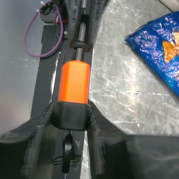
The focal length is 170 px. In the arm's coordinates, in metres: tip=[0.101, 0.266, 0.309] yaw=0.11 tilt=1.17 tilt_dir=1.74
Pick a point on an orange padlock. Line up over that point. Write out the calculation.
Orange padlock: at (75, 81)
Going straight down, the gripper lands at: (71, 104)
Gap right in the image ≈ 0.011 m
Gap up in the image ≈ 0.005 m
Image right, in the arm's axes = (cos(yaw), sin(yaw)) = (cos(0.11), sin(0.11)) = (0.994, 0.110)
Image up, in the arm's axes = (-sin(yaw), cos(yaw)) = (-0.110, 0.994)
Move = gap right × image right + gap up × image up = 0.011 × (0.994, 0.110) + 0.005 × (-0.110, 0.994) = (0.010, 0.006) m
Target = tip + move = (0.101, 0.266) + (0.010, 0.006) = (0.111, 0.272) m
Distance to move = √(0.010² + 0.006²) = 0.012 m
Lined up to begin with (within 0.02 m)? 0.012 < 0.02, so yes
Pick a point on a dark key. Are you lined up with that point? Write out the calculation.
Dark key: at (68, 149)
Going straight down, the gripper lands at: (71, 104)
Gap right in the image ≈ 0.005 m
Gap up in the image ≈ -0.035 m
Image right, in the arm's axes = (cos(yaw), sin(yaw)) = (cos(0.11), sin(0.11)) = (0.994, 0.110)
Image up, in the arm's axes = (-sin(yaw), cos(yaw)) = (-0.110, 0.994)
Move = gap right × image right + gap up × image up = 0.005 × (0.994, 0.110) + (-0.035) × (-0.110, 0.994) = (0.009, -0.034) m
Target = tip + move = (0.101, 0.266) + (0.009, -0.034) = (0.110, 0.232) m
Distance to move = √(0.009² + (-0.034)²) = 0.035 m
Lined up (within 0.02 m)? 0.035 ≥ 0.02, so no
